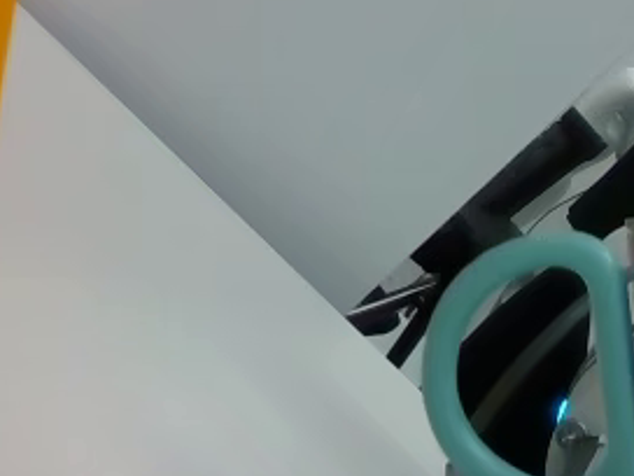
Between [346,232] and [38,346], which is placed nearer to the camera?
[38,346]

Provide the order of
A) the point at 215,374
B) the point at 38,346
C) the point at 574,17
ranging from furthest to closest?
1. the point at 574,17
2. the point at 215,374
3. the point at 38,346

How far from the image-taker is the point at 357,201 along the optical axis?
855 mm

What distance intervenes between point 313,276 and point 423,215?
0.078 metres

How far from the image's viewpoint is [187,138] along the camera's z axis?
2.797 feet

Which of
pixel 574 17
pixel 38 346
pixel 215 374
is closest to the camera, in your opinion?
pixel 38 346

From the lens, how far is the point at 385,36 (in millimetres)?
818

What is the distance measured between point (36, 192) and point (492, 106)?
0.958ft

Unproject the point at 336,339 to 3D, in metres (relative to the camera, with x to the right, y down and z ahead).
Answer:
(0.011, 0.057, 0.791)

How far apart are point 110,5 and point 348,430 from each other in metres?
0.292

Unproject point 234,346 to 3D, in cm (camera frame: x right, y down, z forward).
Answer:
(-4.1, 5.3, 69.3)

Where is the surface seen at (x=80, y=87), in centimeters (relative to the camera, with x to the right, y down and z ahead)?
(-13.0, -8.3, 78.5)

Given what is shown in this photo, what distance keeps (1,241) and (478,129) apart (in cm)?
33.0

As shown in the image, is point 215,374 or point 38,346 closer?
point 38,346

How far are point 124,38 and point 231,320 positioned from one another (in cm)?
21.3

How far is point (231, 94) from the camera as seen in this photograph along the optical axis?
33.05 inches

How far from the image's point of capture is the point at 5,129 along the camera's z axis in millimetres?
682

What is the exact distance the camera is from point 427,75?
2.700 ft

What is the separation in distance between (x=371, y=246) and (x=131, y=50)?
0.185m

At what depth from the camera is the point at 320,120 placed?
2.754ft

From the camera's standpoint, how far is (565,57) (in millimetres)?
813

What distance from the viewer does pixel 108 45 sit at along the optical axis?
838 mm

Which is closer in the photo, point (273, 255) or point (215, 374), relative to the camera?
point (215, 374)
